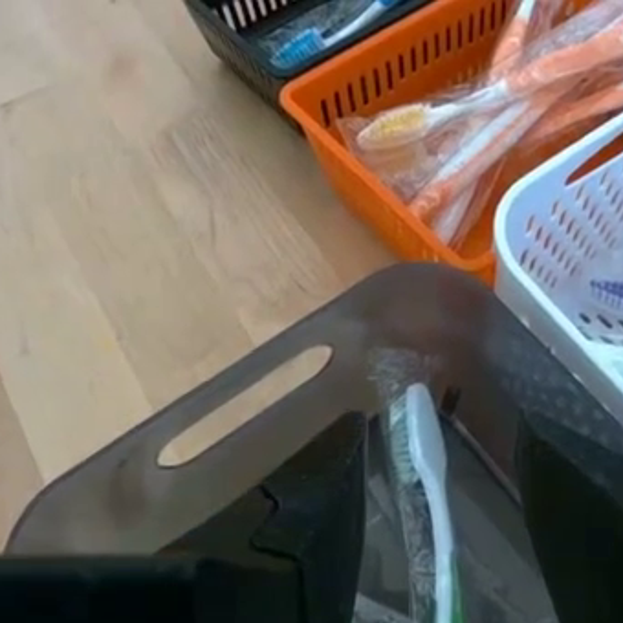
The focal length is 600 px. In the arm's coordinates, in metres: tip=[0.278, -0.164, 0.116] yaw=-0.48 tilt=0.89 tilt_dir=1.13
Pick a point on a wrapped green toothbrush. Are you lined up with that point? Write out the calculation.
Wrapped green toothbrush: pixel (422, 480)
Spot straight below the gripper: (426, 539)
Gap right in the picture ≈ -0.001 m
Gap up in the picture ≈ 0.017 m
Picture right, in the arm's axes = (cos(yaw), sin(yaw)) = (cos(-0.48), sin(-0.48)) = (0.887, -0.462)
Picture up, in the arm's axes = (-sin(yaw), cos(yaw)) = (0.462, 0.887)
Move = gap right × picture right + gap up × picture up = -0.001 × (0.887, -0.462) + 0.017 × (0.462, 0.887) = (0.007, 0.016) m
Goal = tip + move = (0.278, -0.164) + (0.007, 0.016) = (0.285, -0.148) m
Distance to move = √(0.007² + 0.016²) = 0.017 m
Lined up (within 0.02 m)? 0.017 < 0.02, so yes
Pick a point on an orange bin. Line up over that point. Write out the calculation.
Orange bin: pixel (398, 149)
Spot straight below the gripper: (426, 539)
Gap right in the picture ≈ -0.008 m
Gap up in the picture ≈ 0.143 m
Picture right, in the arm's axes = (cos(yaw), sin(yaw)) = (cos(-0.48), sin(-0.48)) = (0.887, -0.462)
Picture up, in the arm's axes = (-sin(yaw), cos(yaw)) = (0.462, 0.887)
Move = gap right × picture right + gap up × picture up = -0.008 × (0.887, -0.462) + 0.143 × (0.462, 0.887) = (0.059, 0.131) m
Goal = tip + move = (0.278, -0.164) + (0.059, 0.131) = (0.337, -0.033) m
Distance to move = √(0.059² + 0.131²) = 0.144 m
Lined up before moving (within 0.02 m)? 0.144 ≥ 0.02, so no
